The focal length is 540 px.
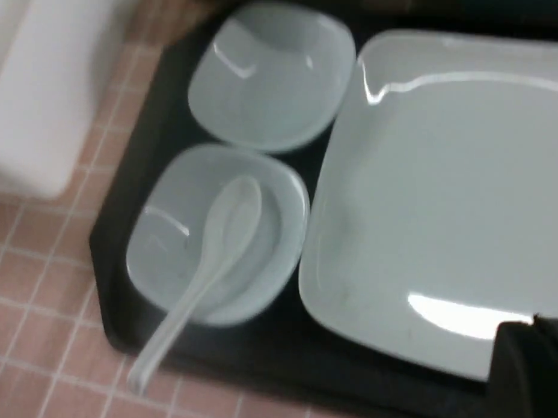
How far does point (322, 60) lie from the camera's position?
48.2 centimetres

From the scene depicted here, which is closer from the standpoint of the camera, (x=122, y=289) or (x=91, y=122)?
(x=122, y=289)

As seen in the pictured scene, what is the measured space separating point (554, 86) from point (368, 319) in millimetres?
238

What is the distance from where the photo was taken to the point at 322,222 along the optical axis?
0.431 metres

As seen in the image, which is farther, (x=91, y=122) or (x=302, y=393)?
(x=91, y=122)

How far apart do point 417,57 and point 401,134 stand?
0.238ft

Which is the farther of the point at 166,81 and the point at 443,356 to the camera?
the point at 166,81

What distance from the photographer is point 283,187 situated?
45.4cm

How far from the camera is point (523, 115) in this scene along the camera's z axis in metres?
0.421

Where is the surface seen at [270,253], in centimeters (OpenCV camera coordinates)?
(-0.7, 3.5, 43.2)

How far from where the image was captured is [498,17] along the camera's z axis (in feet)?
1.530

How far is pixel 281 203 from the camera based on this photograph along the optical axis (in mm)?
448

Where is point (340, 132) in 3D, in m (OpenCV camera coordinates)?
(0.052, -0.065, 0.458)

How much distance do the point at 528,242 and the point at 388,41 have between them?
0.212 meters

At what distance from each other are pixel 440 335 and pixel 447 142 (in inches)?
6.17

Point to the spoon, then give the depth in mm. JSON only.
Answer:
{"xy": [219, 241], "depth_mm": 445}

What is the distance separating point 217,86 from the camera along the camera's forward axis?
494 mm

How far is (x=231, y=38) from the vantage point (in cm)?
50.3
